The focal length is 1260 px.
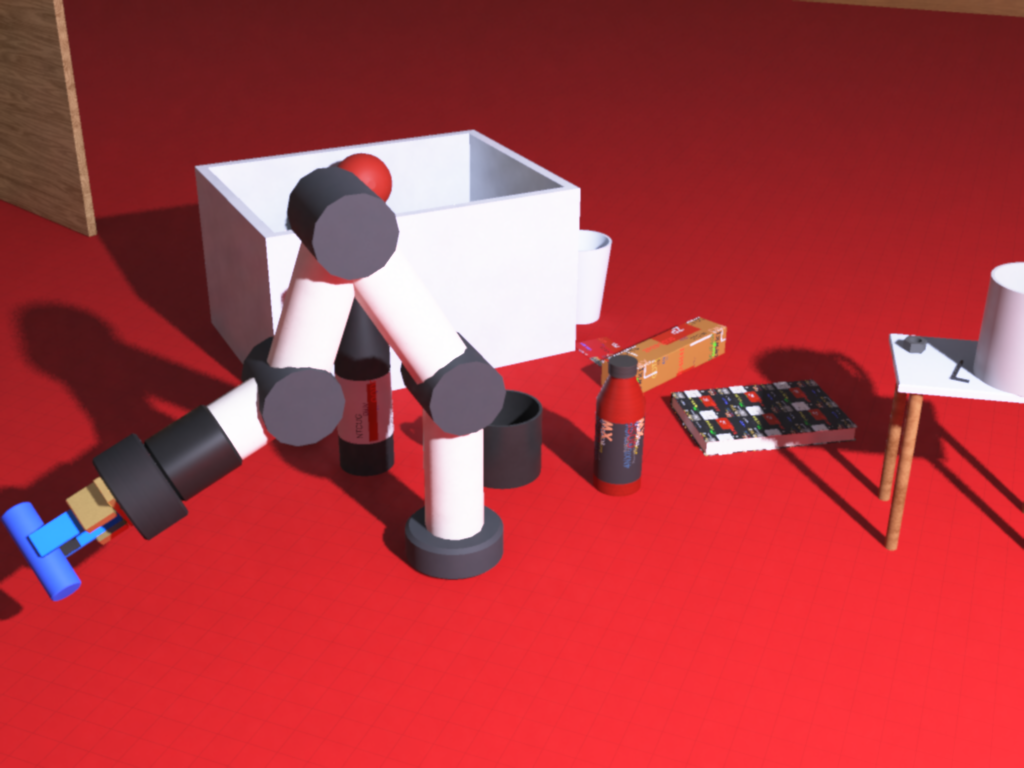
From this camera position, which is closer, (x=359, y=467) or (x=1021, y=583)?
(x=1021, y=583)

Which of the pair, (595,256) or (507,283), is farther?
(595,256)

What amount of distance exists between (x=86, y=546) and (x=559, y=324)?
25.94 inches

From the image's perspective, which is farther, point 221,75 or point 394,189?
point 221,75

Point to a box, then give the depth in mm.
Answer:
(674, 352), 1562 mm

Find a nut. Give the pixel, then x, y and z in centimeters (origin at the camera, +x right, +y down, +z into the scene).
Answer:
(914, 344), at (38.8, -3.8, 121.3)

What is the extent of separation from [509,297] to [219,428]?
580 mm

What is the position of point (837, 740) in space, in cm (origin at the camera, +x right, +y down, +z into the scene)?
(25.9, 28.3, 100.1)

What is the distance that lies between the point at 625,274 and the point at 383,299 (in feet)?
2.92

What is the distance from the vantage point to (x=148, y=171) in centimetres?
233.8

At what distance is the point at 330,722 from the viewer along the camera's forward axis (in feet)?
3.33

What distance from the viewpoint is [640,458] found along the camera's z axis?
1.32 metres

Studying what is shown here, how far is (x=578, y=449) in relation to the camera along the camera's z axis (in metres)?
1.42

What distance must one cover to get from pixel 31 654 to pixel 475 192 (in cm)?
94.2

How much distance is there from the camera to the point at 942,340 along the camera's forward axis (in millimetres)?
1245

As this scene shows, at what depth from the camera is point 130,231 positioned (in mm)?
2046

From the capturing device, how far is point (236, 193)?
1651 mm

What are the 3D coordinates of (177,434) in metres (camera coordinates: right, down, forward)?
(-0.282, 0.043, 1.061)

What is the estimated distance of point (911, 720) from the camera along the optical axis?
3.355 ft
